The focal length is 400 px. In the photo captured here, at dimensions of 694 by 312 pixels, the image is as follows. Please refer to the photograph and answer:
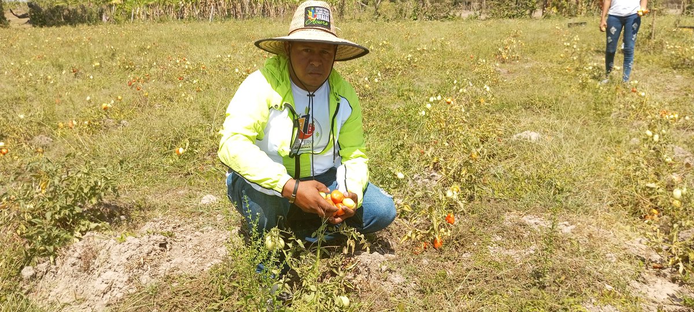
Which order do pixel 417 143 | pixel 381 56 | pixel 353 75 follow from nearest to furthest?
pixel 417 143 < pixel 353 75 < pixel 381 56

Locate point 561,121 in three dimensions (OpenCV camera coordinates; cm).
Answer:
(219, -36, 412)

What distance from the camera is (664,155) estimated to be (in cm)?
311

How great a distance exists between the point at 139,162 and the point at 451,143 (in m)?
2.69

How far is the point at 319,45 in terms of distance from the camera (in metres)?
2.03

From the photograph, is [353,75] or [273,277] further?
[353,75]

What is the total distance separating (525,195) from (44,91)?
19.9 ft

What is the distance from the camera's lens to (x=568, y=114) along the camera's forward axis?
4.25m

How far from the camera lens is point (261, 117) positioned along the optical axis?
2.00 m

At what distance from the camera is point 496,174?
10.2ft

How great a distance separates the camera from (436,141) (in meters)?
3.51

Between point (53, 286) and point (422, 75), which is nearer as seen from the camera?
point (53, 286)

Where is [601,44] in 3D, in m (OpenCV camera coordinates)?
(5.41, -2.38, 8.59)

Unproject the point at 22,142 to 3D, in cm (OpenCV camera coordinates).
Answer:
(-309, -13, 383)

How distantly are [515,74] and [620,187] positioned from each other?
3879 mm

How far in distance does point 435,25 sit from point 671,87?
846cm

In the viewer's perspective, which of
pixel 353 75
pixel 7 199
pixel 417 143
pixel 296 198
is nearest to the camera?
pixel 296 198

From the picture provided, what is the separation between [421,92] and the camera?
5129 mm

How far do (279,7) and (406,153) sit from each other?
20.2 meters

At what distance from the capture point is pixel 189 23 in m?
15.9

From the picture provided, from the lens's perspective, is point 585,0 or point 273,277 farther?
point 585,0

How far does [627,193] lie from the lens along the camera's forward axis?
284 cm

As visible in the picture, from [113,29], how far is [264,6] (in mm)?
10141
